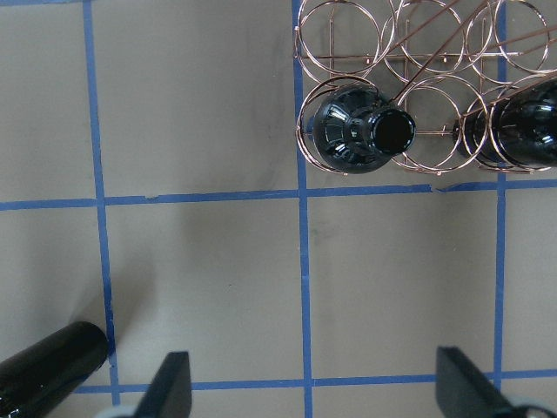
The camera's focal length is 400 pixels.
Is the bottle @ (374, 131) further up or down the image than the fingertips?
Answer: In the image, the bottle @ (374, 131) appears further up.
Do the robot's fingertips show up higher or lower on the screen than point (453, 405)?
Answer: The robot's fingertips are higher in the picture.
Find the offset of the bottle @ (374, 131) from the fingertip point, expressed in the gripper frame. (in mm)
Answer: Head 41mm right, 96mm up and 77mm forward.
